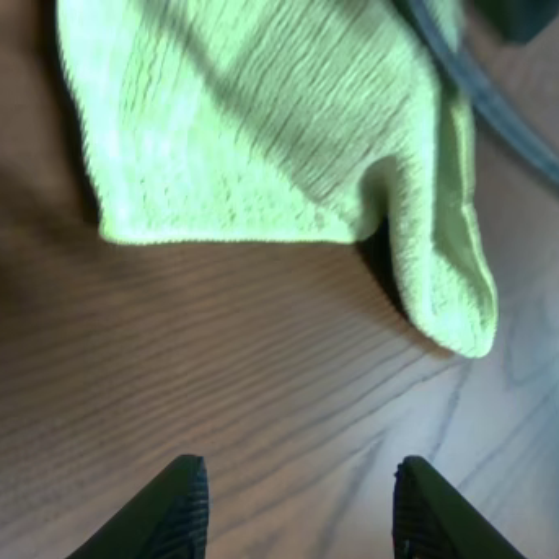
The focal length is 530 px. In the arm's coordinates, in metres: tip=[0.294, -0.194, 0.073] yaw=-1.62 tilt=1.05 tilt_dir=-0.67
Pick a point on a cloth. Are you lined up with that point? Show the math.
Cloth: pixel (279, 127)
Spot straight below the gripper: (79, 475)
Error right in the picture ≈ 0.047 m
Error up in the picture ≈ 0.127 m
Picture right, in the arm's axes = (cos(yaw), sin(yaw)) = (cos(-1.62), sin(-1.62)) = (-0.049, -0.999)
Picture up, in the arm's axes = (-sin(yaw), cos(yaw)) = (0.999, -0.049)
Move = error right × picture right + error up × picture up = 0.047 × (-0.049, -0.999) + 0.127 × (0.999, -0.049) = (0.125, -0.053) m
New position = tip + move = (0.294, -0.194) + (0.125, -0.053) = (0.419, -0.247) m
Length of the move = √(0.125² + (-0.053)²) = 0.136 m
Lined up (within 0.02 m)? 0.136 ≥ 0.02, so no
